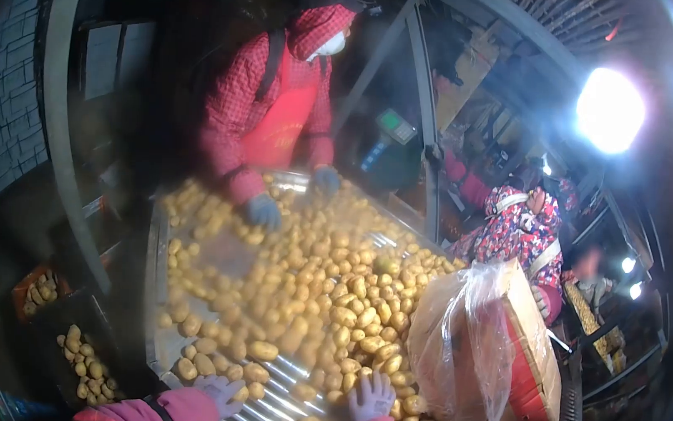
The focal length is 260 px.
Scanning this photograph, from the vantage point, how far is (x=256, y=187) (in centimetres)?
75.4

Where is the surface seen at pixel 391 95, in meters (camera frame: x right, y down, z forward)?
(0.355, -0.741, 1.520)

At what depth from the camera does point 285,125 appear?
0.854 metres

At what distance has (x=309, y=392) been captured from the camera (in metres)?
0.464

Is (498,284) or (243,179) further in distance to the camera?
(243,179)

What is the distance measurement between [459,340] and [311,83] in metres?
0.865

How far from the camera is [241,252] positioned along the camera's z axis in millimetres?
679

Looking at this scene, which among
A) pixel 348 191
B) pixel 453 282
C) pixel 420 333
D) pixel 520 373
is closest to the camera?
pixel 520 373

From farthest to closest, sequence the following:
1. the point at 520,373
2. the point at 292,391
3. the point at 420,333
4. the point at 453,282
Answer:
the point at 453,282 > the point at 420,333 > the point at 292,391 > the point at 520,373

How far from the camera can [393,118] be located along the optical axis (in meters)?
1.401

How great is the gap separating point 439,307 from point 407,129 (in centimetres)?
111.1

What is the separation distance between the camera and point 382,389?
451 millimetres

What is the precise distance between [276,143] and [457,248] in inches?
38.70

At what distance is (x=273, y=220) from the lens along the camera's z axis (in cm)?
75.8

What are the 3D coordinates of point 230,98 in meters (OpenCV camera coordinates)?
(-0.299, -0.319, 0.634)

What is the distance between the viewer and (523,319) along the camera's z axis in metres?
0.373

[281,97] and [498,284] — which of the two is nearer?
[498,284]

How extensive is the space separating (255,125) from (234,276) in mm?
475

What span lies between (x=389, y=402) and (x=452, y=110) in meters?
2.210

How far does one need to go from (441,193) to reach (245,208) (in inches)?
92.32

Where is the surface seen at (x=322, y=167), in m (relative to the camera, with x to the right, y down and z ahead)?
(-0.053, -0.172, 1.015)

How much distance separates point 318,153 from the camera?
1.014 m
